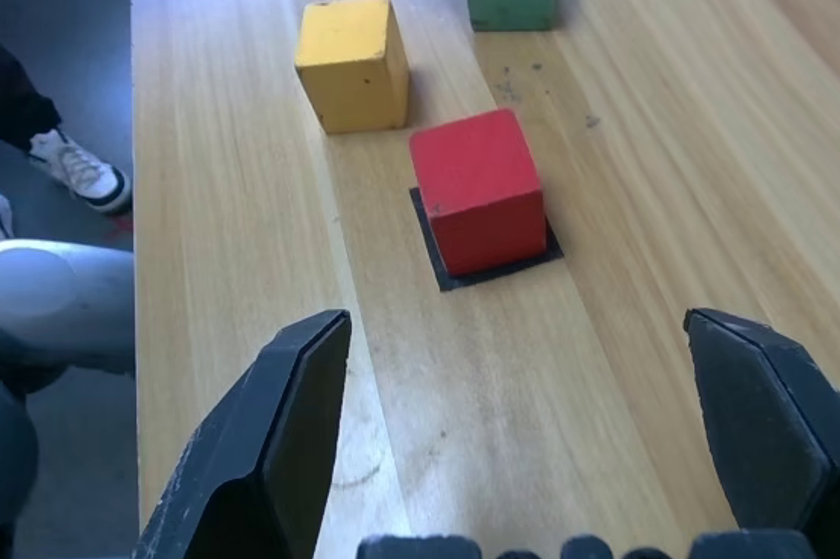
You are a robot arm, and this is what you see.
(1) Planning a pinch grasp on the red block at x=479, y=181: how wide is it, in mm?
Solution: 40 mm
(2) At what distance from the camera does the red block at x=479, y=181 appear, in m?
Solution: 0.208 m
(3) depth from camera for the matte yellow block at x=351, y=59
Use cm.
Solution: 24.6 cm
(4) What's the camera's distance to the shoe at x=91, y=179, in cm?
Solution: 134.3 cm
